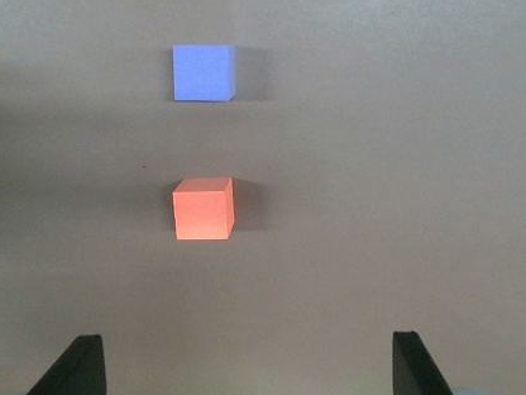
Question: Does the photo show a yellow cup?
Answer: Nope

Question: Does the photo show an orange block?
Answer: Yep

